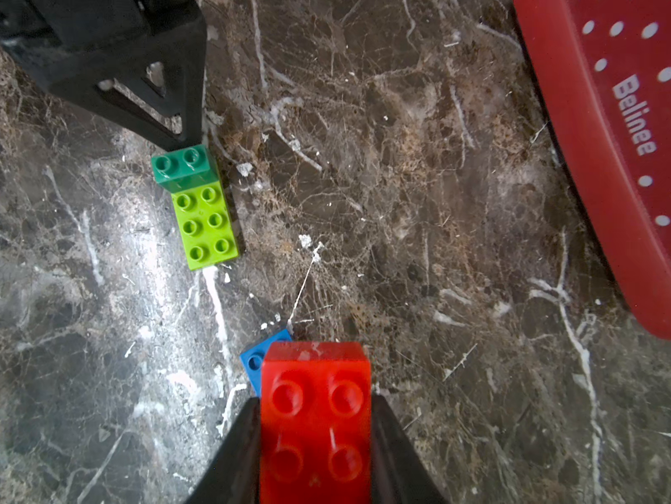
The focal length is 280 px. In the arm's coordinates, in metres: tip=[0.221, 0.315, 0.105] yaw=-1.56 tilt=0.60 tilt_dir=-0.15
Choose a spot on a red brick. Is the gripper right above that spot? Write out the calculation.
Red brick: pixel (316, 419)
Spot straight below the gripper: (318, 411)
Error right in the picture ~ -0.002 m
Error up in the picture ~ 0.005 m, after correcting for the viewing angle (in raw pixels, the point is below the landing spot)
Picture right, in the arm's axes = (cos(yaw), sin(yaw)) = (cos(-1.56), sin(-1.56)) = (0.011, -1.000)
Picture up, in the arm's axes = (-sin(yaw), cos(yaw)) = (1.000, 0.011)
Move = error right * picture right + error up * picture up = -0.002 * (0.011, -1.000) + 0.005 * (1.000, 0.011) = (0.005, 0.002) m
Goal = tip + move = (0.221, 0.315) + (0.005, 0.002) = (0.226, 0.317) m
Distance to move = sqrt(0.005**2 + 0.002**2) = 0.005 m
Lined up (within 0.02 m)? 0.005 < 0.02, so yes
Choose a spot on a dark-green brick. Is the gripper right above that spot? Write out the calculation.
Dark-green brick: pixel (182, 168)
Spot straight below the gripper: (318, 411)
Error right in the picture ~ -0.073 m
Error up in the picture ~ 0.104 m
Picture right, in the arm's axes = (cos(yaw), sin(yaw)) = (cos(-1.56), sin(-1.56)) = (0.011, -1.000)
Picture up, in the arm's axes = (-sin(yaw), cos(yaw)) = (1.000, 0.011)
Move = error right * picture right + error up * picture up = -0.073 * (0.011, -1.000) + 0.104 * (1.000, 0.011) = (0.103, 0.074) m
Goal = tip + move = (0.221, 0.315) + (0.103, 0.074) = (0.324, 0.389) m
Distance to move = sqrt(0.103**2 + 0.074**2) = 0.127 m
Lined up (within 0.02 m)? 0.127 >= 0.02, so no
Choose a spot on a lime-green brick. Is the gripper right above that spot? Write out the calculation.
Lime-green brick: pixel (205, 224)
Spot straight below the gripper: (318, 411)
Error right in the picture ~ -0.063 m
Error up in the picture ~ 0.077 m
Picture right, in the arm's axes = (cos(yaw), sin(yaw)) = (cos(-1.56), sin(-1.56)) = (0.011, -1.000)
Picture up, in the arm's axes = (-sin(yaw), cos(yaw)) = (1.000, 0.011)
Move = error right * picture right + error up * picture up = -0.063 * (0.011, -1.000) + 0.077 * (1.000, 0.011) = (0.076, 0.064) m
Goal = tip + move = (0.221, 0.315) + (0.076, 0.064) = (0.297, 0.379) m
Distance to move = sqrt(0.076**2 + 0.064**2) = 0.099 m
Lined up (within 0.02 m)? 0.099 >= 0.02, so no
